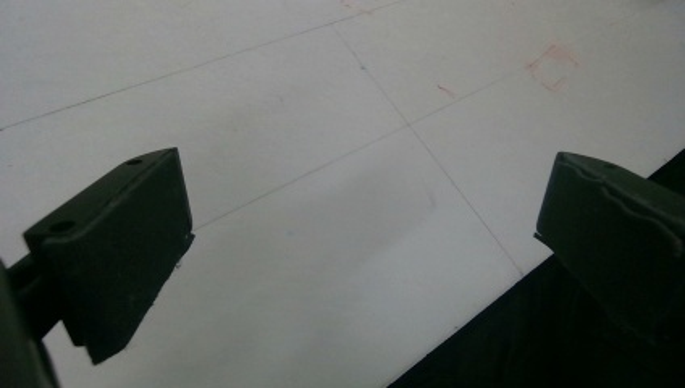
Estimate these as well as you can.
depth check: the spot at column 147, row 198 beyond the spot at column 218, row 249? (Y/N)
N
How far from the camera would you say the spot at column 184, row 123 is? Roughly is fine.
Its depth is about 19 centimetres.
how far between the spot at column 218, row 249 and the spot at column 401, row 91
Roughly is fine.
Roughly 15 centimetres.
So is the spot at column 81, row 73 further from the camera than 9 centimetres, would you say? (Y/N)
Y
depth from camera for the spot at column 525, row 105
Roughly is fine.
Maybe 24 centimetres.
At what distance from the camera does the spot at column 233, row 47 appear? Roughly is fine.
The depth is 22 centimetres.
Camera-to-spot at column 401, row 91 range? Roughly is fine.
Around 23 centimetres.
